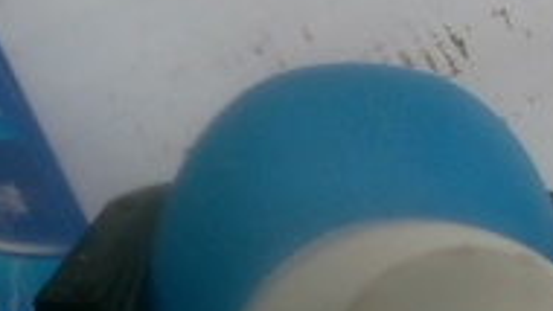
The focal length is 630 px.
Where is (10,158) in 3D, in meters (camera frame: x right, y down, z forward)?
(-0.130, 0.002, 0.310)

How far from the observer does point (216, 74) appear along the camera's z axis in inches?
15.49

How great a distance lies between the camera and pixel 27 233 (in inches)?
11.19

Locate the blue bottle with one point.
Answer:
(350, 219)

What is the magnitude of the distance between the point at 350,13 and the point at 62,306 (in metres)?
0.348

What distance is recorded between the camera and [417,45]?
0.396 meters

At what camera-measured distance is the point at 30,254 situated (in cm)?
27.6

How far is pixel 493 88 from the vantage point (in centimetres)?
39.5

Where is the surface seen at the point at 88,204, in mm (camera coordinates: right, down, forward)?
(-115, 31, 387)

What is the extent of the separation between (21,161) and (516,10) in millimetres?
305

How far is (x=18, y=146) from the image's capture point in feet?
1.089

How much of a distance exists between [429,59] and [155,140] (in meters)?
0.177

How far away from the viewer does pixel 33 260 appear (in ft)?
0.908

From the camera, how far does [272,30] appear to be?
1.298ft
